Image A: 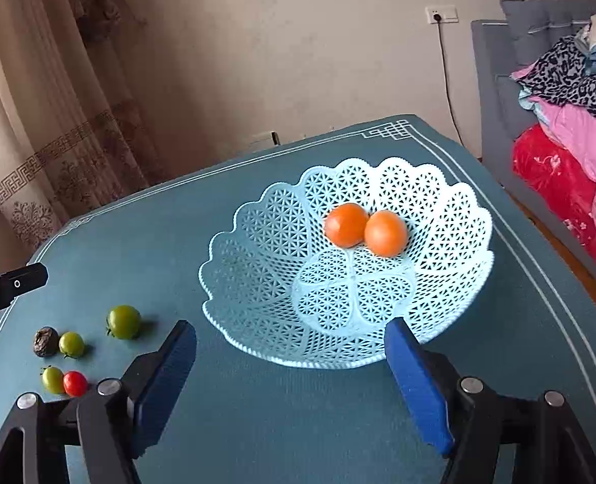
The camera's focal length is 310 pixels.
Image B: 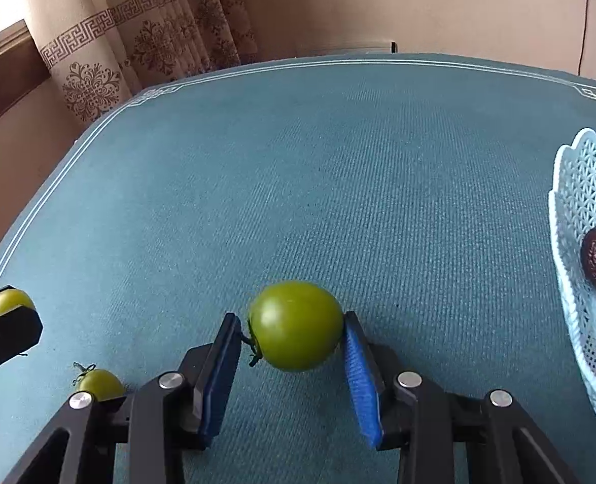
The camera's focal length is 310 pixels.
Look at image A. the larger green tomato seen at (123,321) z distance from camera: 256 mm
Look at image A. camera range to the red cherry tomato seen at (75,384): 214 mm
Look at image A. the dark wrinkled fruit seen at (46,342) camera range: 259 mm
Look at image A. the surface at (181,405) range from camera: 205 mm
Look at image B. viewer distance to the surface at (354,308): 150 mm
